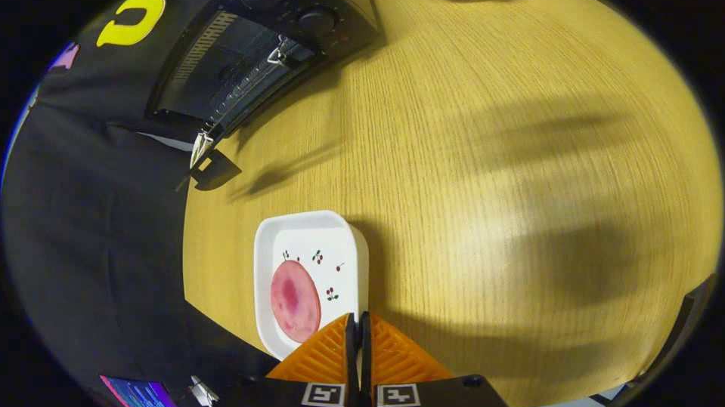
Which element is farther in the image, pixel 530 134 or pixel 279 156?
pixel 279 156

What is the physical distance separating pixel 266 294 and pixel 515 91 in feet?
0.921

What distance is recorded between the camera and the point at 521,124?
119 millimetres

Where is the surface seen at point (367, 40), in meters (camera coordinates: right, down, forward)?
(0.005, -0.209, 0.210)

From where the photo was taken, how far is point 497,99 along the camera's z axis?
0.129m

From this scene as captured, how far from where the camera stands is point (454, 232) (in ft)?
0.464

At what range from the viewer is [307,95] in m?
0.256

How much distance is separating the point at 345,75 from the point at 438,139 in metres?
0.140

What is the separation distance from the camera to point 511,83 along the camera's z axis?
0.122 meters

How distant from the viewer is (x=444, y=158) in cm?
15.1

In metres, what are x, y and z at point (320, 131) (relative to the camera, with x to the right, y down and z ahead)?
(-0.041, -0.082, 0.229)

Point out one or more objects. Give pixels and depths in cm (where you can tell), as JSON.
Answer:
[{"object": "toaster oven", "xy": [261, 53]}, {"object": "wooden table", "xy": [518, 167], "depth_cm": 12.0}, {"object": "white rectangular dish", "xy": [310, 231]}]

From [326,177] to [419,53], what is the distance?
6.20 inches

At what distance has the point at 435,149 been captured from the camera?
0.510 feet

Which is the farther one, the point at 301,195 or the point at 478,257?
the point at 301,195

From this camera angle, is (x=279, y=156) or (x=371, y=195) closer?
(x=371, y=195)

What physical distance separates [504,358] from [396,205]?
0.145m

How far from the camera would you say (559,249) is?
99mm
